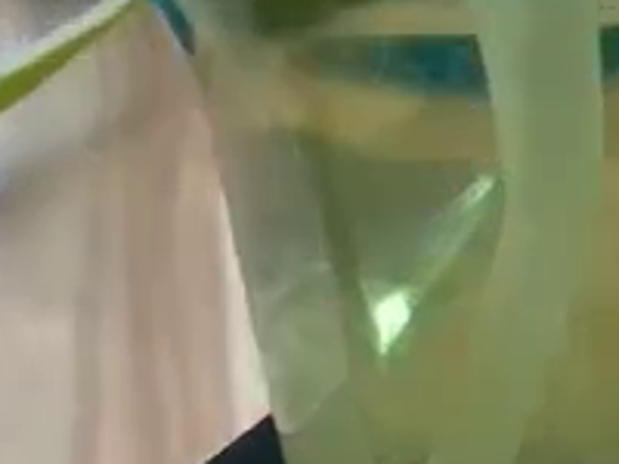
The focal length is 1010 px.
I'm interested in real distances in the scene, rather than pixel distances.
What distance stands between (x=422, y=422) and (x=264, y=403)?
253 millimetres

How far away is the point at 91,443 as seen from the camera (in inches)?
12.83

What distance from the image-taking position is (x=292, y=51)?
6.4 cm

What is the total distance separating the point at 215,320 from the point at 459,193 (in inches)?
11.35

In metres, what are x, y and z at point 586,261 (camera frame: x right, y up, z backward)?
(0.018, -0.002, -0.062)

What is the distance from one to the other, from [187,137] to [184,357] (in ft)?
0.36

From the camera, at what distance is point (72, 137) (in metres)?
0.44

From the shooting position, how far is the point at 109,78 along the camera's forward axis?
46.0cm

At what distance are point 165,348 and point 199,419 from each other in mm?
34

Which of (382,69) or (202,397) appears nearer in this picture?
(382,69)

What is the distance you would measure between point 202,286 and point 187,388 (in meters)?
0.04

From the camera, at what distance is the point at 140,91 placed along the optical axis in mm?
447

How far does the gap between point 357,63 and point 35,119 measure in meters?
0.41

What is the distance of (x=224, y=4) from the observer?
64 millimetres

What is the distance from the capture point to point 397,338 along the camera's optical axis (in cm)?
6.8

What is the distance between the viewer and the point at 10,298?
38.0 centimetres

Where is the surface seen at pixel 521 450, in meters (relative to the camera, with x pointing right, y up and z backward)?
(0.015, -0.015, -0.067)

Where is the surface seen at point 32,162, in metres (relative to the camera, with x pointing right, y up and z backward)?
(-0.110, 0.028, -0.432)

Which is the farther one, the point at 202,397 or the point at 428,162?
the point at 202,397

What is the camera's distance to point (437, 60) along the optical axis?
0.06 metres
